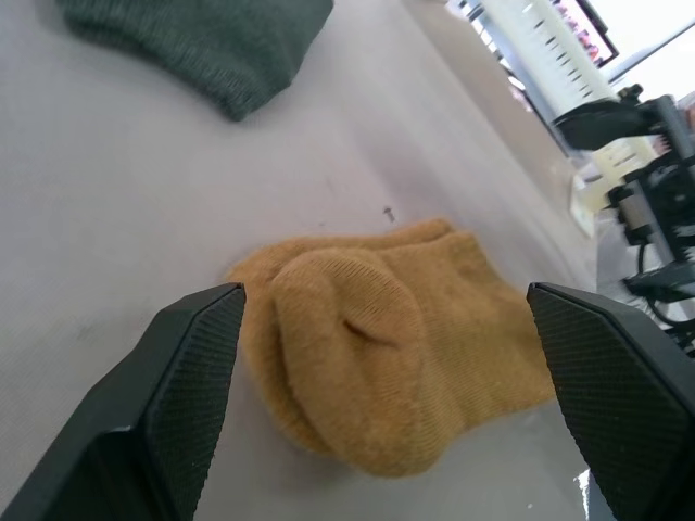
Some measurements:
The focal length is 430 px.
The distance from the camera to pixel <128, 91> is 14 centimetres.
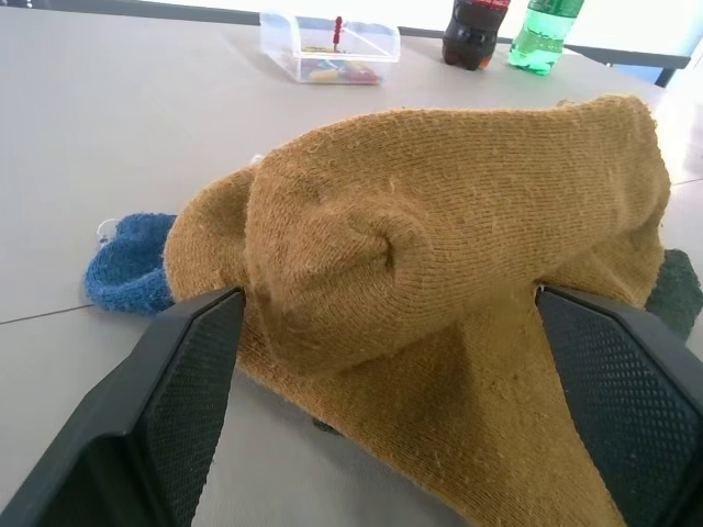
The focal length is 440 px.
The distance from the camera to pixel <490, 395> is 11 centimetres.
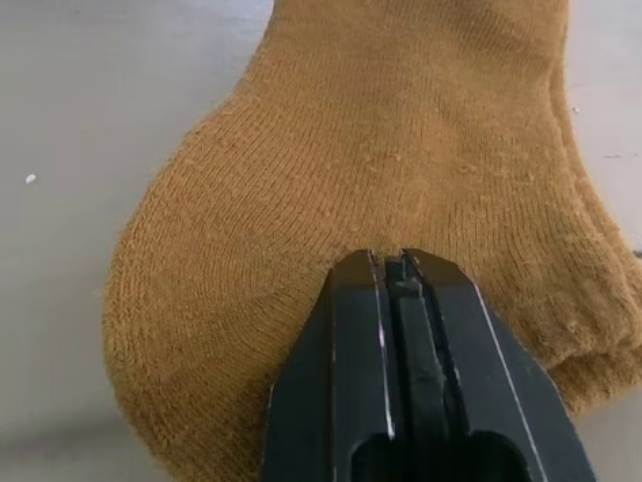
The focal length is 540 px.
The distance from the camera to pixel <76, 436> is 9 centimetres.
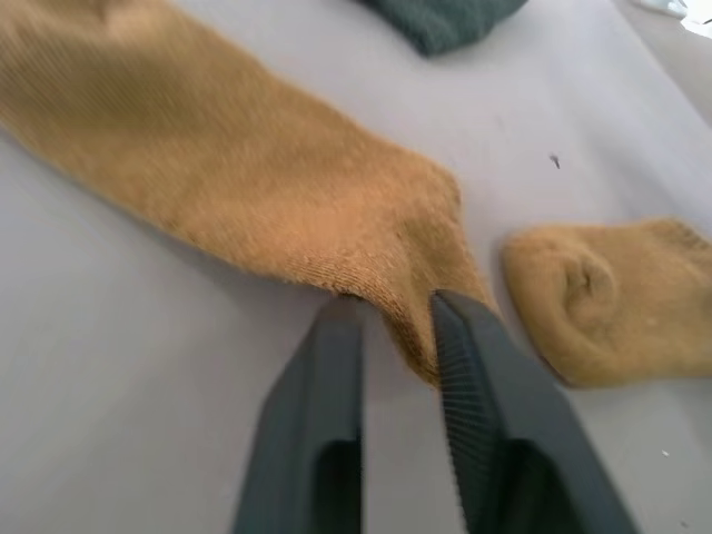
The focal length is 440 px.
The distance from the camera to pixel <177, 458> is 9 centimetres.
